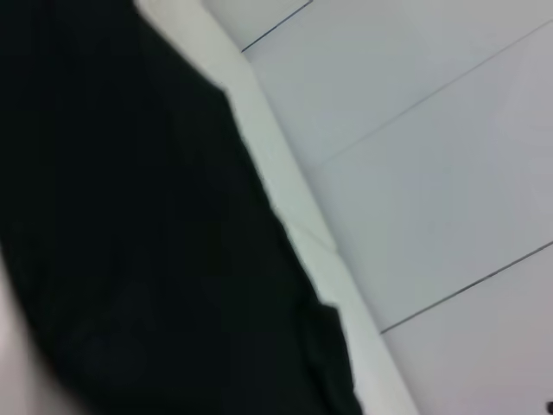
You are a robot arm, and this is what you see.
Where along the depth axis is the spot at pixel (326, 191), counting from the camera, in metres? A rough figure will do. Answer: Approx. 1.14 m.
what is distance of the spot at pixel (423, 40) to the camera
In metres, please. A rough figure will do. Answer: Approx. 1.13 m.
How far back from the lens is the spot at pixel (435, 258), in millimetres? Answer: Approx. 1004 mm.
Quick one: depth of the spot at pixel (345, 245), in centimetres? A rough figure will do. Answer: Approx. 109 cm.
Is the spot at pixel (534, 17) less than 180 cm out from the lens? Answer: Yes.
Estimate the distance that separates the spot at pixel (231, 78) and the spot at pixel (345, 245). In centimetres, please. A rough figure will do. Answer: Approx. 40 cm.
